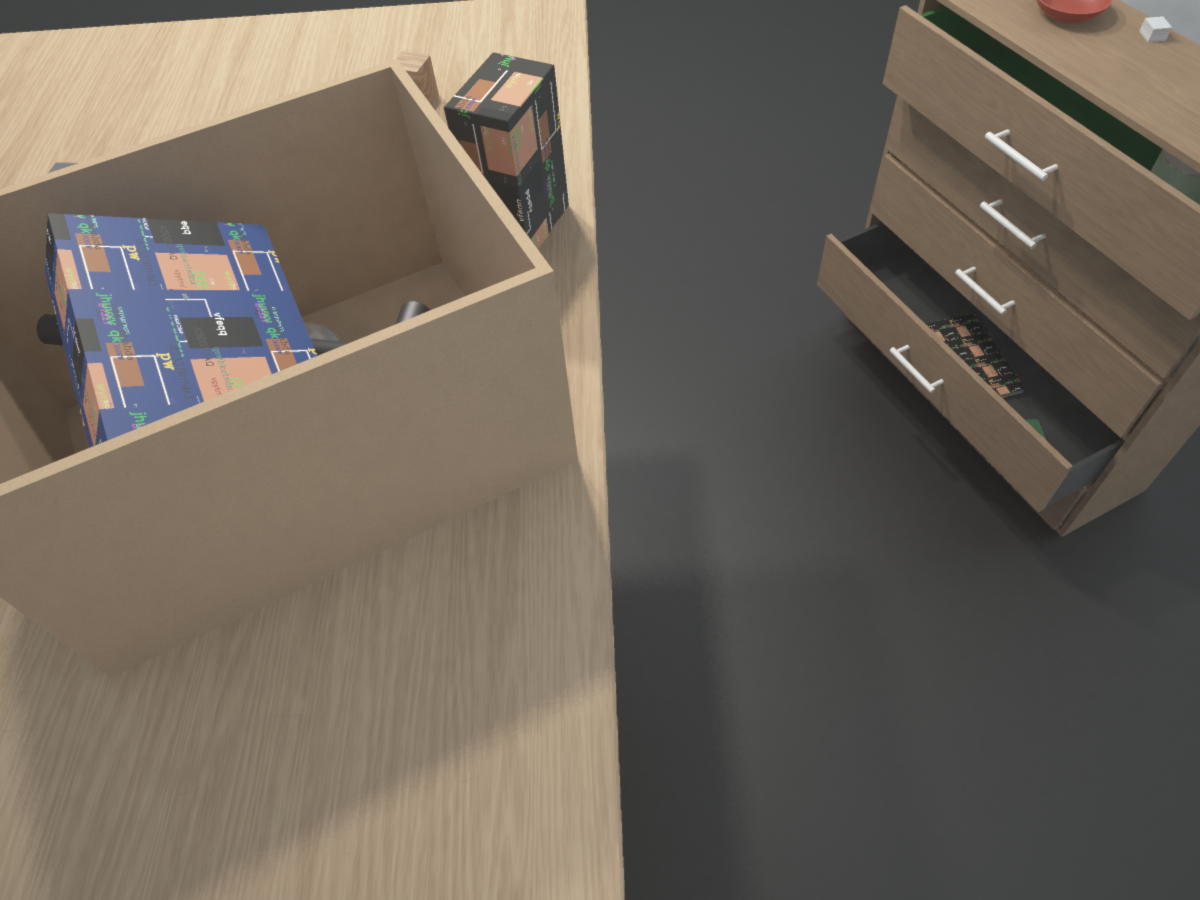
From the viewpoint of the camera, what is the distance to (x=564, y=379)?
671mm

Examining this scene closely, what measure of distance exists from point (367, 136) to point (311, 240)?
113 mm

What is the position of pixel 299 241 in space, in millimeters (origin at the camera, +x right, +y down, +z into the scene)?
(-278, -193, 813)

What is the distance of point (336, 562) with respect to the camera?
0.700m

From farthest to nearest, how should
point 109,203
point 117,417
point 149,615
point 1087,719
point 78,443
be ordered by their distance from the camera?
point 1087,719, point 78,443, point 109,203, point 149,615, point 117,417

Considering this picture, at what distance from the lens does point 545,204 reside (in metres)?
0.901

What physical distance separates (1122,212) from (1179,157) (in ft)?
0.296

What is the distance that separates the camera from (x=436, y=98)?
1.089 metres

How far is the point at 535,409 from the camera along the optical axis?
2.233 ft

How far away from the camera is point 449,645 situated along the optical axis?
668mm

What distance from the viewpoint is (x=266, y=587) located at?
68.0 cm

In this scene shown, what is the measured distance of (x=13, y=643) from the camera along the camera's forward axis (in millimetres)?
689

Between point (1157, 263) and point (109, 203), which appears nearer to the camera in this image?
point (109, 203)

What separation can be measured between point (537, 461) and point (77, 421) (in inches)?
17.33

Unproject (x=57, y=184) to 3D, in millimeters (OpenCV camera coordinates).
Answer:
(-417, -204, 676)

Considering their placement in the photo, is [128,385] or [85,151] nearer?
[128,385]

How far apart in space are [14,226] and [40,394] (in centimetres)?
16.0
